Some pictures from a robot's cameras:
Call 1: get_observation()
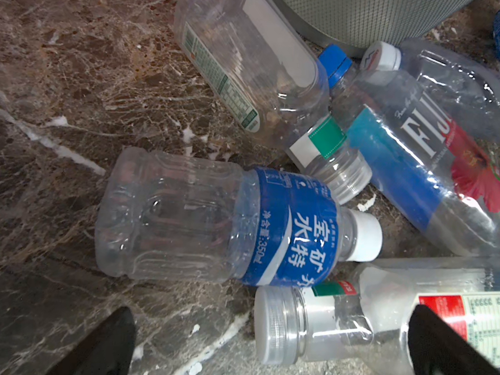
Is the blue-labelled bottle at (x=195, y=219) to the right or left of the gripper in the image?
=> left
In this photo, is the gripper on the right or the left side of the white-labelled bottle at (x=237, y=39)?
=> right
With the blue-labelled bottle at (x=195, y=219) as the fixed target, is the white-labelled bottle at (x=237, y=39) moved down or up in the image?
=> down
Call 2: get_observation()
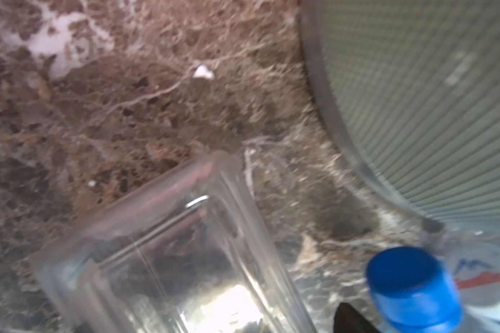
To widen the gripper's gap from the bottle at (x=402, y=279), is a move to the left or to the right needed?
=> left
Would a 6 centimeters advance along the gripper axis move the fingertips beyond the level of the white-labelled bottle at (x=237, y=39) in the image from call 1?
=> no
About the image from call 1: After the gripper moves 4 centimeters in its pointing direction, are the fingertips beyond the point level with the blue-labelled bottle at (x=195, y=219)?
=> no
